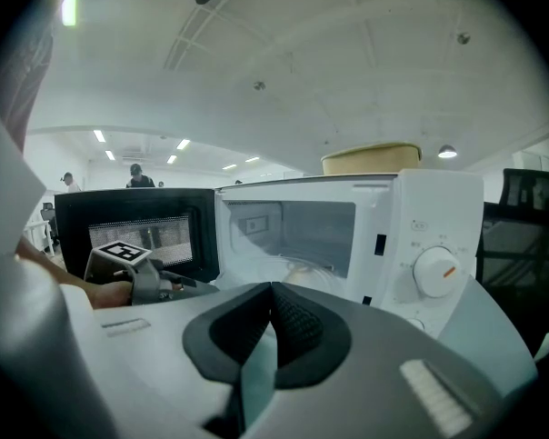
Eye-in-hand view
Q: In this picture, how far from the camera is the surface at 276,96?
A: 8 feet
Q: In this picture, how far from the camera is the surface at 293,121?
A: 10 feet
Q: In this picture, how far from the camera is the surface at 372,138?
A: 11 feet
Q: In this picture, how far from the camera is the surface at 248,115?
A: 8 feet
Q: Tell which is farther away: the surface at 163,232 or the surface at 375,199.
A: The surface at 163,232
